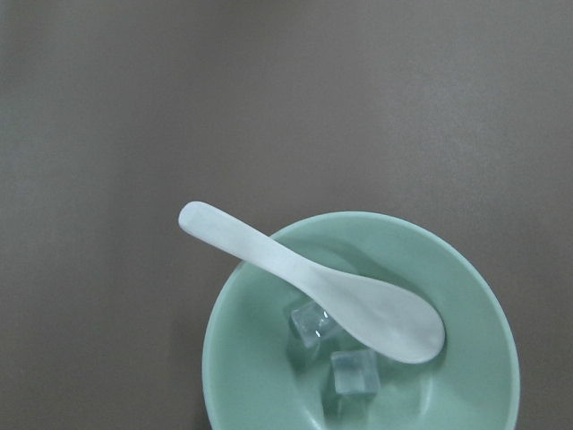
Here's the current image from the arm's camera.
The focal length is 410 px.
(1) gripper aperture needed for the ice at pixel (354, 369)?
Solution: That'd be about 0.9 inches.
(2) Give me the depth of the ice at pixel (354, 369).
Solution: It's about 8.7 inches away.
